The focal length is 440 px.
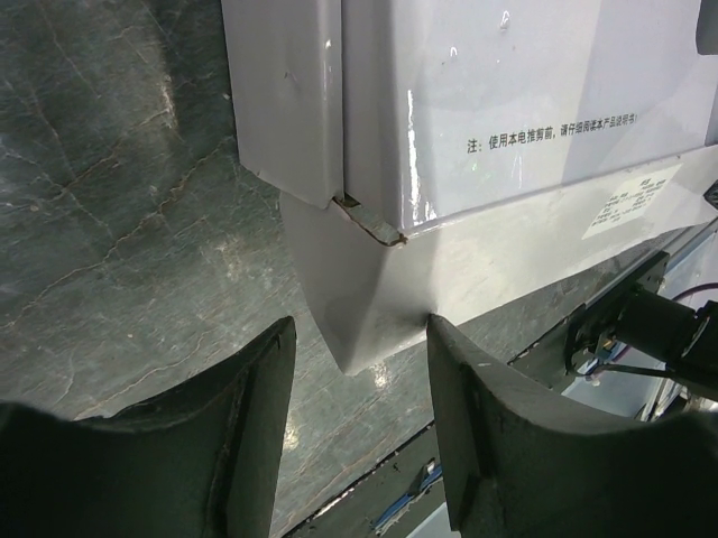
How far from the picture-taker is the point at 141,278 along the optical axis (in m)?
0.154

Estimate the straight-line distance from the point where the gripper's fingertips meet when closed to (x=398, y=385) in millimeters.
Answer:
146

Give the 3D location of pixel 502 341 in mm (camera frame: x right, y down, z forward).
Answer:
(109, 56, 349)

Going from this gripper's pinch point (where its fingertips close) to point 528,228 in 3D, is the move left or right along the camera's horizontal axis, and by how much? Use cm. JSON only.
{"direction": "right", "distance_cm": 5.5}

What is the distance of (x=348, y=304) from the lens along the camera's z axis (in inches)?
5.19

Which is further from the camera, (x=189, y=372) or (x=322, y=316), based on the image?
(x=189, y=372)

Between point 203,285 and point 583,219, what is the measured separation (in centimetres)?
14.7

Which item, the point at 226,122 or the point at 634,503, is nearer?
the point at 634,503

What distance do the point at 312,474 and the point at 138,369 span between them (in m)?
0.139

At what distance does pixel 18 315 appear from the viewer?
13.5cm

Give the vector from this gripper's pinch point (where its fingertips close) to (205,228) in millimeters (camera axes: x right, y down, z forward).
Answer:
(-57, -34, 12)

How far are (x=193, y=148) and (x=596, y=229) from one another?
0.156 meters

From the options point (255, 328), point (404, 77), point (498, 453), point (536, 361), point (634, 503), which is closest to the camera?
point (634, 503)

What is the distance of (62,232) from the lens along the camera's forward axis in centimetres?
13.4

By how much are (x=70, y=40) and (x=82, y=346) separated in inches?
3.80

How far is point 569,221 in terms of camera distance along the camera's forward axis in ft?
0.518

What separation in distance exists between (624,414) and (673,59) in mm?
758

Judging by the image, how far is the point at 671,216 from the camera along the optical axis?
0.718 ft

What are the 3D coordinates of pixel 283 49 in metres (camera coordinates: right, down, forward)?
(-0.021, -0.057, 0.112)

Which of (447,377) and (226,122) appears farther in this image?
(226,122)

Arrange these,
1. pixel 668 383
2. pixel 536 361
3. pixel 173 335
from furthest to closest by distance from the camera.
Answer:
pixel 668 383 → pixel 536 361 → pixel 173 335

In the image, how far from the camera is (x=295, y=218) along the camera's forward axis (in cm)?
14.4

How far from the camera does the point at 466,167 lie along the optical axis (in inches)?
4.45

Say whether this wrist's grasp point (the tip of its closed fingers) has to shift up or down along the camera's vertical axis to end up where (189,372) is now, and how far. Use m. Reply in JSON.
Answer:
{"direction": "down", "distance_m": 0.024}

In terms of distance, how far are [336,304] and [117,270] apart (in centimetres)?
7.6

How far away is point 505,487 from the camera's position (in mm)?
67

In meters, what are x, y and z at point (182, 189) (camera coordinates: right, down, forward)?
(-0.063, -0.028, 0.151)
